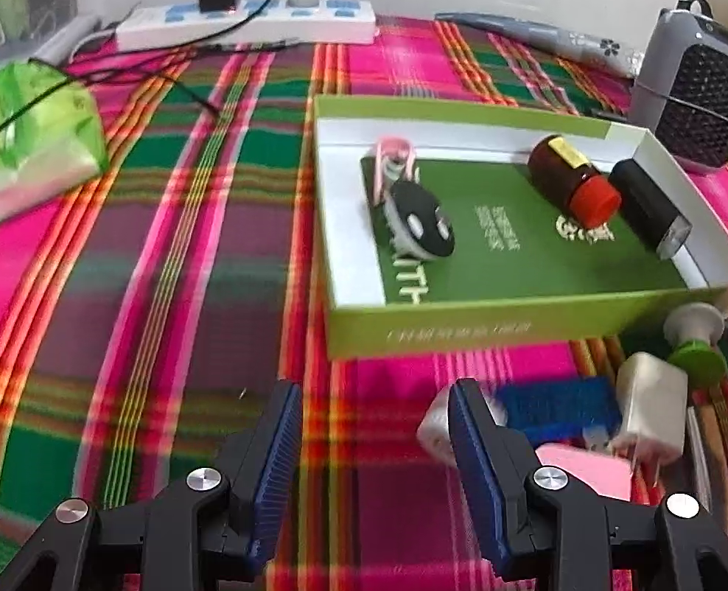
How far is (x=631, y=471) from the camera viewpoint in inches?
5.38

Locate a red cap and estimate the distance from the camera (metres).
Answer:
(595, 204), 0.221 metres

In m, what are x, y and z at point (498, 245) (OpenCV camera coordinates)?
(0.069, -0.025, 0.224)

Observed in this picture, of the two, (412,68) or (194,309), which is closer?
(194,309)

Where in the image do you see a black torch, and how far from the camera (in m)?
[650,209], 0.227 m

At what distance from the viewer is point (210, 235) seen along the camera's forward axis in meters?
0.212

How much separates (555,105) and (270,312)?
31.0 centimetres

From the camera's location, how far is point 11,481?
0.126 metres

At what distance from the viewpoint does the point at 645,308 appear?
17.8cm

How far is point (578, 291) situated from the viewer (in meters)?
0.211

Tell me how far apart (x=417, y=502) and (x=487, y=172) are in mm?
195

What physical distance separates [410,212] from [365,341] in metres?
0.062

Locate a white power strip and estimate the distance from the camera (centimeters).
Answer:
(253, 31), 35.8 centimeters

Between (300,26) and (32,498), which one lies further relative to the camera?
(300,26)

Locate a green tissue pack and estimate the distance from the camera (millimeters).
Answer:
(31, 139), 189 millimeters

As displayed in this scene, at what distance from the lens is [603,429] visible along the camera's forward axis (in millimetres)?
154

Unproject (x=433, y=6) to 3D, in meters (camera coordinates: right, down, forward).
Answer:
(0.099, -0.411, 0.545)

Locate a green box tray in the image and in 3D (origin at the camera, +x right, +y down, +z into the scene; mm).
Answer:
(484,331), at (47, 14, 172)

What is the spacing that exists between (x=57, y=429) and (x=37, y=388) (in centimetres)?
2.3

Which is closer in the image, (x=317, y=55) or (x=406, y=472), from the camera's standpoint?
(x=406, y=472)

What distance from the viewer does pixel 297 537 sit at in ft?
0.441

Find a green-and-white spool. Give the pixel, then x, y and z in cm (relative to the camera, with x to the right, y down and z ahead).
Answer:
[698,345], at (14.9, 2.5, 16.2)

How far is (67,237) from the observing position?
0.666 feet
